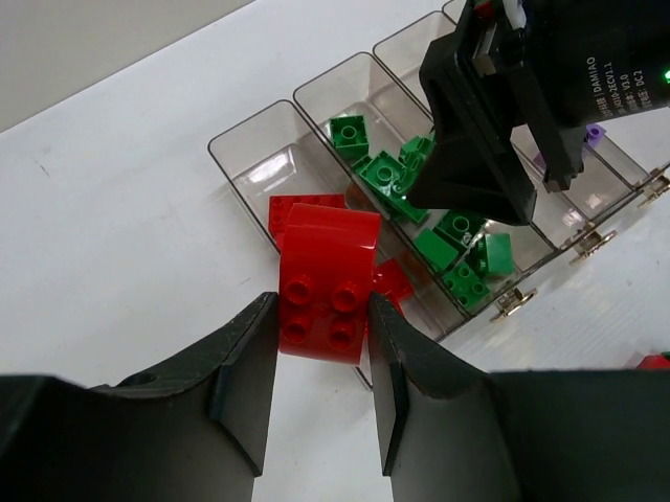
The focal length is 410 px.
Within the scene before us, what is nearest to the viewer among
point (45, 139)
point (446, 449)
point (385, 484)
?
point (446, 449)

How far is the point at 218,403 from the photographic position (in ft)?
0.239

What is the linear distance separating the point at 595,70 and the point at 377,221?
0.102 metres

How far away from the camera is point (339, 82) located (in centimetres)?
35.5

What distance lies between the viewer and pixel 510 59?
0.149m

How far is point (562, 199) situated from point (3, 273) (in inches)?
19.40

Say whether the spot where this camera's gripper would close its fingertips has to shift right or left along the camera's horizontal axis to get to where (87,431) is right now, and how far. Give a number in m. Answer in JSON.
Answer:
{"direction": "left", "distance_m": 0.020}

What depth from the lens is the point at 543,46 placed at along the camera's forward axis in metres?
0.155

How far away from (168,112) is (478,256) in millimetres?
323

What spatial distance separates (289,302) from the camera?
0.461ft

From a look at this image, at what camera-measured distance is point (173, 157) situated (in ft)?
1.264

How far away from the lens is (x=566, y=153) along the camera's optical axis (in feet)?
0.577

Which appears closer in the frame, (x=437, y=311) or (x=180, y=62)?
(x=437, y=311)

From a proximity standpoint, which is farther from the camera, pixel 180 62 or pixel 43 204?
pixel 180 62

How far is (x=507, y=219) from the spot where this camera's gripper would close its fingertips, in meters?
0.122

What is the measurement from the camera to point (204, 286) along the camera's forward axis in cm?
34.4

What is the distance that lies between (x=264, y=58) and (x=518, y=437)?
0.456 m

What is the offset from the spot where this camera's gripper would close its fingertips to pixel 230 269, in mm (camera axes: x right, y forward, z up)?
(-85, 199, 6)

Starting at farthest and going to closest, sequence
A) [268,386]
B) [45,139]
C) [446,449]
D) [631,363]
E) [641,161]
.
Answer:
[45,139], [641,161], [631,363], [268,386], [446,449]

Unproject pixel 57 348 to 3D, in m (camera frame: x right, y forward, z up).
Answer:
(-0.229, 0.330, -0.075)

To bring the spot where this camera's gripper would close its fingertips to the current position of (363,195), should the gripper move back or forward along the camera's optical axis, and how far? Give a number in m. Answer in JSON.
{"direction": "forward", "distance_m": 0.155}

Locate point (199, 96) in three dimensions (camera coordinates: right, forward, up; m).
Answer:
(-0.139, 0.407, 0.160)

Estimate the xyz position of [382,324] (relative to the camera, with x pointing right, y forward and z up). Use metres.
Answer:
(0.012, 0.109, -0.018)

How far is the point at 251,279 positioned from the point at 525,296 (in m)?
0.213

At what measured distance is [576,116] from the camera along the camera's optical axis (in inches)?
6.70

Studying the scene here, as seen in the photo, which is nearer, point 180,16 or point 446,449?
point 446,449

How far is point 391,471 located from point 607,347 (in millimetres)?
311
